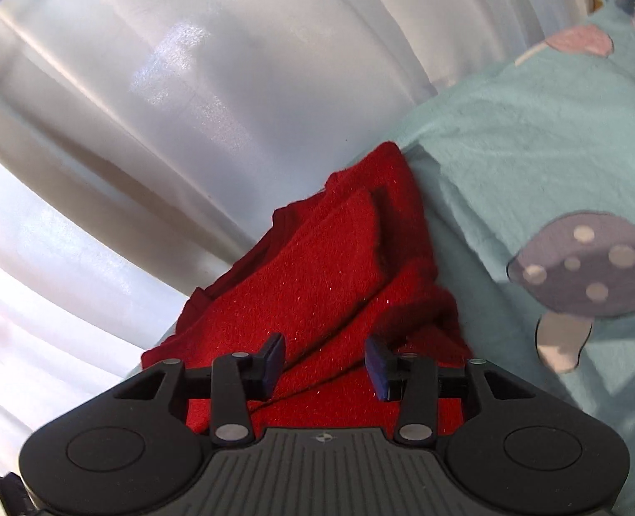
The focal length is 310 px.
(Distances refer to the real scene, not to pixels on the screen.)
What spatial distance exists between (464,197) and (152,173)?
37.8 centimetres

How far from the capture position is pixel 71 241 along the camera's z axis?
397 millimetres

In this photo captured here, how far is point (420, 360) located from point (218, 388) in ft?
0.198

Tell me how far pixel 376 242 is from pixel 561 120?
0.195m

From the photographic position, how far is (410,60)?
33.6 centimetres

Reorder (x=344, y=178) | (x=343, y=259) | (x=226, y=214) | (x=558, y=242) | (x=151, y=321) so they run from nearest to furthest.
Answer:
(x=558, y=242), (x=343, y=259), (x=344, y=178), (x=226, y=214), (x=151, y=321)

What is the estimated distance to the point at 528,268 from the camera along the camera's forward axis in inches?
6.02

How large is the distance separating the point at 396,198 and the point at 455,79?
10.95 inches

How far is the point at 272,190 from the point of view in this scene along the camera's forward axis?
0.429m

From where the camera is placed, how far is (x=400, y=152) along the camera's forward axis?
0.266 meters

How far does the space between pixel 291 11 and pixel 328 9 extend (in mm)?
44

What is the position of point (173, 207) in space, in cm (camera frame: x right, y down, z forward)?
(-20.8, -7.4, 41.1)

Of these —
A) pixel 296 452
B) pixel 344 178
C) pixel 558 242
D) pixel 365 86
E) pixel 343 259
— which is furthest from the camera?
pixel 365 86

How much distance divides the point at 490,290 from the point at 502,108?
0.185 meters

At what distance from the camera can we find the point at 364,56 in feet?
1.079

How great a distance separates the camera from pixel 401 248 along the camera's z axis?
0.192 metres

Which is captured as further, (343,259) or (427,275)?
(343,259)

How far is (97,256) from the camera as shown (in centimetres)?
42.7

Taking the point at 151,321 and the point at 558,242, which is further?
the point at 151,321

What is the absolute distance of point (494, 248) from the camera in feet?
0.581

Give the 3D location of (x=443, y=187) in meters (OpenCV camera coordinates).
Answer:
(0.102, -0.058, 0.234)

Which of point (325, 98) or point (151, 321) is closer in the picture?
point (325, 98)

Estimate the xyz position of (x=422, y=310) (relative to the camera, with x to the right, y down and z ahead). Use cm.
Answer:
(5.0, 2.5, 14.1)
